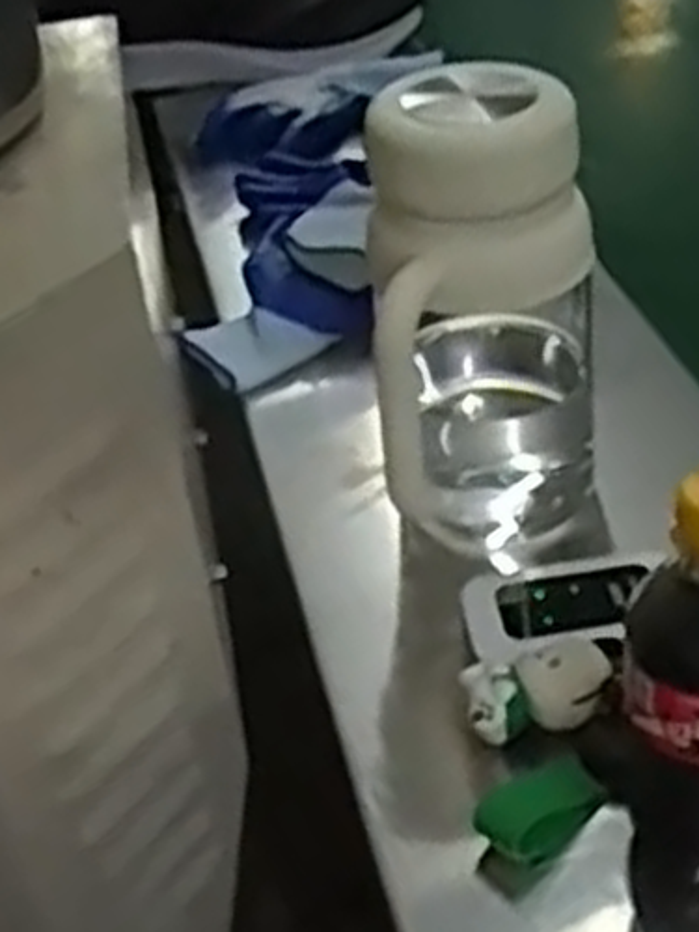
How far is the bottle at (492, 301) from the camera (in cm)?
64.0
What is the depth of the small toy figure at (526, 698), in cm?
57.4
